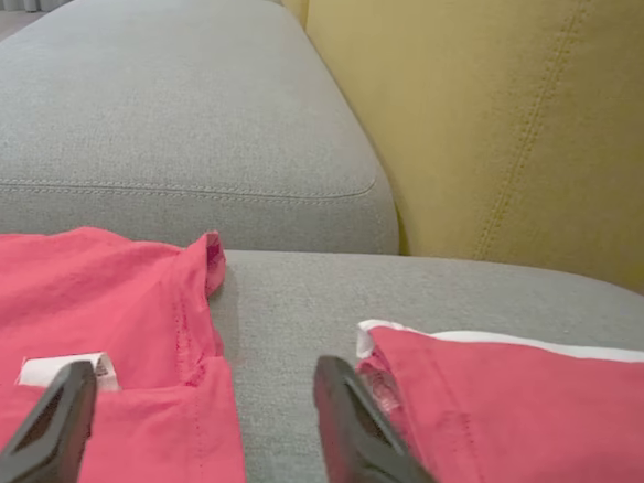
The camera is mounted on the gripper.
est. distance the spot at (500, 406) to the yellow backrest near (593, 57) = 0.32 metres
viewer distance to the yellow backrest near (593, 57) = 0.41 metres
depth of the spot at (498, 347) = 0.21 metres
farther target (the spot at (85, 256), the spot at (261, 204)) = the spot at (261, 204)
further back: the spot at (566, 21) or the spot at (475, 233) = the spot at (475, 233)
larger camera distance the spot at (355, 461) or the spot at (500, 406) = the spot at (500, 406)
real distance the spot at (566, 21) to the spot at (355, 461) = 0.40 metres
direct distance the spot at (498, 347)–the spot at (85, 256) = 0.19 metres
